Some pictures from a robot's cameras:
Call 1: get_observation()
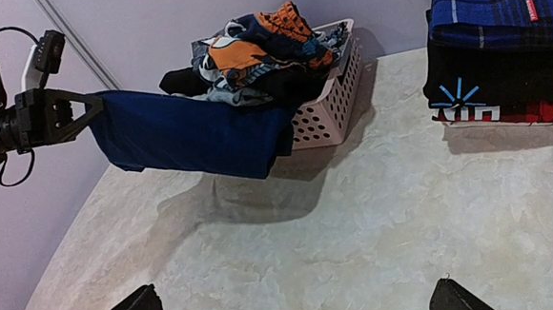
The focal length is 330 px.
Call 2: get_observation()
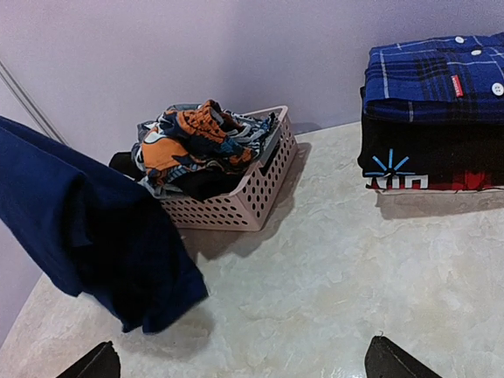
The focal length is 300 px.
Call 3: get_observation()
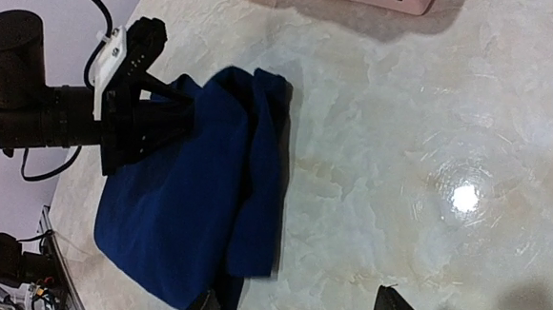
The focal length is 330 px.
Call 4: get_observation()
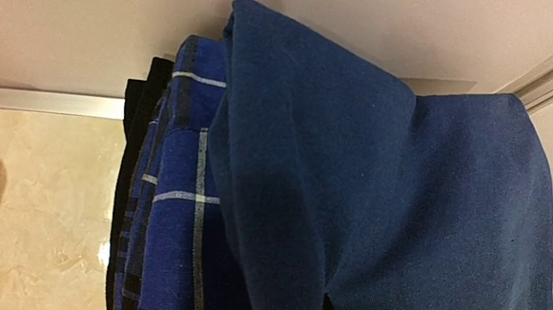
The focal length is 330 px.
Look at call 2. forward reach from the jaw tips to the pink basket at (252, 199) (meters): 0.296
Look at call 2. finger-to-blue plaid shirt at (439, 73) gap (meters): 0.302
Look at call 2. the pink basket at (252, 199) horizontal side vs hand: right
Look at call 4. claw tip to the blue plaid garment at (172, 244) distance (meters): 0.057
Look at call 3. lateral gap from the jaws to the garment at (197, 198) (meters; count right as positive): -0.074
